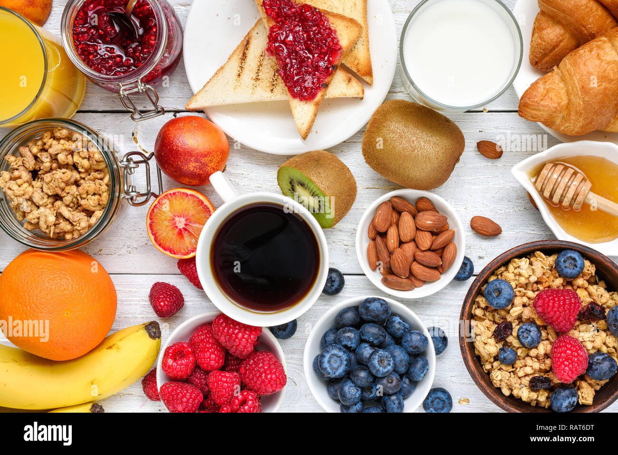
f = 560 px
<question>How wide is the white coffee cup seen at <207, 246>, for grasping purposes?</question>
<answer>I'd put it at 8.6 cm.</answer>
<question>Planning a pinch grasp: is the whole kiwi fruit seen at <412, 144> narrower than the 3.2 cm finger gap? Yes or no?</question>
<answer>No.</answer>
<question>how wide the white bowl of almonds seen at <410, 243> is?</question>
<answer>It measures about 7.9 cm.</answer>
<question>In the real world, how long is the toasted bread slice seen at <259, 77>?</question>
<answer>close to 12.0 cm</answer>
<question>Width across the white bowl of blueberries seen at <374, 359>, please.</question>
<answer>Just about 7.9 cm.</answer>
